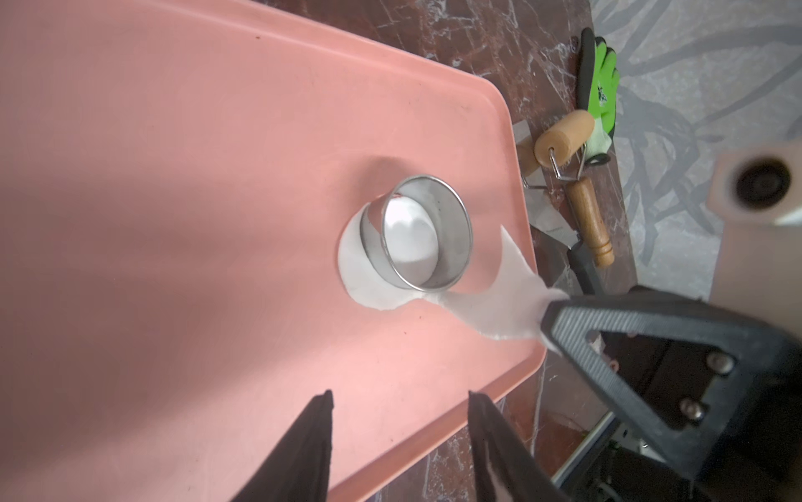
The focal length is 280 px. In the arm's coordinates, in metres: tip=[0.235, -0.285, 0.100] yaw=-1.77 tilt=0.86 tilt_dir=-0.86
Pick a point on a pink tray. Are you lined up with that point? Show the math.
Pink tray: pixel (204, 129)
Where the gripper would land if it went straight down: (314, 365)
Error right in the image ≈ -0.064 m
Error up in the image ≈ 0.116 m
Image right, in the arm's axes = (cos(yaw), sin(yaw)) = (cos(-1.77), sin(-1.77)) = (-0.198, -0.980)
Image up, in the arm's axes = (-sin(yaw), cos(yaw)) = (0.980, -0.198)
Move = error right × image right + error up × image up = -0.064 × (-0.198, -0.980) + 0.116 × (0.980, -0.198) = (0.126, 0.040) m
Target = tip + move = (0.235, -0.285) + (0.126, 0.040) = (0.361, -0.245) m
Length of the move = √(0.126² + 0.040²) = 0.132 m
Lined up (within 0.02 m)? 0.132 ≥ 0.02, so no
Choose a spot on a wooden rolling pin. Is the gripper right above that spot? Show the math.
Wooden rolling pin: pixel (566, 134)
Where the gripper would land if it went straight down: (314, 365)
Error right in the image ≈ 0.252 m
Error up in the image ≈ 0.201 m
Image right, in the arm's axes = (cos(yaw), sin(yaw)) = (cos(-1.77), sin(-1.77)) = (-0.198, -0.980)
Image up, in the arm's axes = (-sin(yaw), cos(yaw)) = (0.980, -0.198)
Move = error right × image right + error up × image up = 0.252 × (-0.198, -0.980) + 0.201 × (0.980, -0.198) = (0.147, -0.287) m
Target = tip + move = (0.235, -0.285) + (0.147, -0.287) = (0.382, -0.572) m
Length of the move = √(0.147² + (-0.287)²) = 0.322 m
Lined up (within 0.02 m)? 0.322 ≥ 0.02, so no
